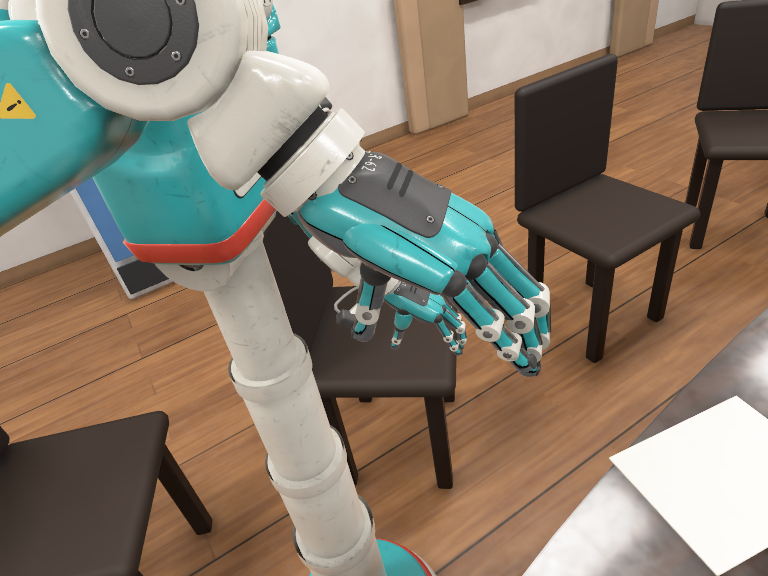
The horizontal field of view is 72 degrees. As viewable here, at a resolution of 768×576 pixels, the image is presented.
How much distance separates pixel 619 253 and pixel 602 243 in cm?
7.0

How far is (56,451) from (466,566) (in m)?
1.128

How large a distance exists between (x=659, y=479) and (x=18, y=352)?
283.3 centimetres

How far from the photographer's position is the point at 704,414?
86.9 centimetres

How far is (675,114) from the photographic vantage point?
12.090ft

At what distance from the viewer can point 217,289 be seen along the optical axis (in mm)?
647

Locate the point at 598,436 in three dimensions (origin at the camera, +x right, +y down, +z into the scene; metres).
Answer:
(0.704, 0.487, 1.742)

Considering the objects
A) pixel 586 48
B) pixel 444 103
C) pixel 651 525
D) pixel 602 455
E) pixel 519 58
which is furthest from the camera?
pixel 586 48

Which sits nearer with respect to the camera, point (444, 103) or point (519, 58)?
point (444, 103)

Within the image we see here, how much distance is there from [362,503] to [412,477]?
67.4 cm

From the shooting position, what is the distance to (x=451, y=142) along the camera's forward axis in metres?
3.871

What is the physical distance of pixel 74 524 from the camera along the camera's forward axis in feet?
3.851

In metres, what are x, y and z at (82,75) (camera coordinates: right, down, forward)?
(-0.089, -0.063, 0.156)

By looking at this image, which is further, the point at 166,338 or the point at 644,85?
the point at 644,85

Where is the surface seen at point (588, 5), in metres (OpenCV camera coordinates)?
(1.751, -2.419, 4.546)

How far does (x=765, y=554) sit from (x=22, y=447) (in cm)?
159.6

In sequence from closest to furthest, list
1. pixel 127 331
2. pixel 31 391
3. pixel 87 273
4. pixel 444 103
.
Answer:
pixel 31 391
pixel 127 331
pixel 87 273
pixel 444 103

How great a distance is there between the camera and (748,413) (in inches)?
33.80

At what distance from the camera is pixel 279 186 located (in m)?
0.182

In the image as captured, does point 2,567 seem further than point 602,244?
No

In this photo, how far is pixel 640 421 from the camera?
1.763m

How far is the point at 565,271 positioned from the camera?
2.464 m

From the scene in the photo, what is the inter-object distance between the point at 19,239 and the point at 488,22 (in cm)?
355.7
